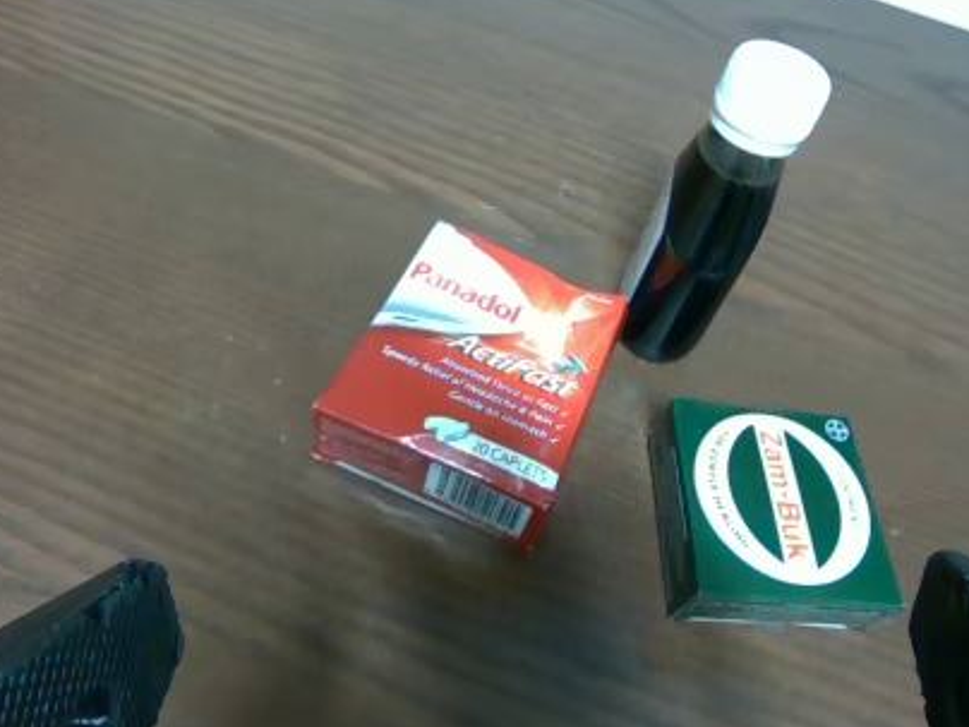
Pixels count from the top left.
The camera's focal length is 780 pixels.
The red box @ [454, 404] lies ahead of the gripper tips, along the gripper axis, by 4.7 inches.
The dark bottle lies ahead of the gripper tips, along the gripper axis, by 6.3 inches.
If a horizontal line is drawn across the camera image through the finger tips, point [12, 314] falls above it.
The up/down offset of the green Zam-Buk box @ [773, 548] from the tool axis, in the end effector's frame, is 3.3 inches down.
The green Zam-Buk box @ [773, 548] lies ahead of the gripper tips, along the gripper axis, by 3.9 inches.
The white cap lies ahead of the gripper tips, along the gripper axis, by 6.1 inches.
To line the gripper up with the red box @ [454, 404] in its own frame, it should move 0.8 inches to the left and 1.9 inches down.
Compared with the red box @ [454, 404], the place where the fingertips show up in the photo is lower.
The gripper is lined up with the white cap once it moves 2.8 inches to the right and 1.4 inches up.
